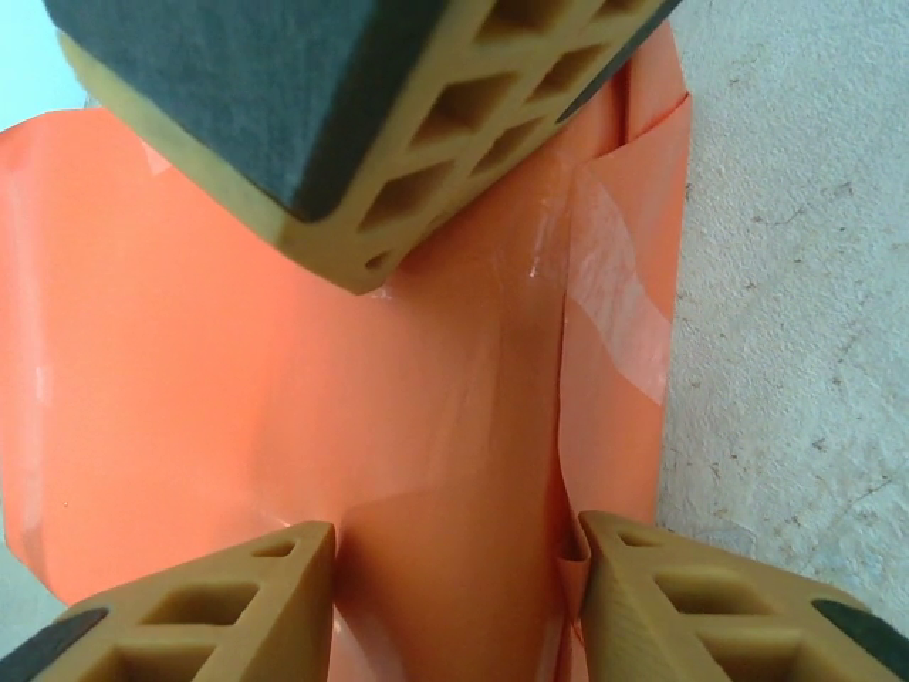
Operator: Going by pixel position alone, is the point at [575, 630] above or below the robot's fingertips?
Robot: Below
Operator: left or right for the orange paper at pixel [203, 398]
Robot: Left
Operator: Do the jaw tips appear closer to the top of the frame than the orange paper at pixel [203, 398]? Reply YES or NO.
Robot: NO
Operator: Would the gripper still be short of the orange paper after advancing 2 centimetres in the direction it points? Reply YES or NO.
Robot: YES
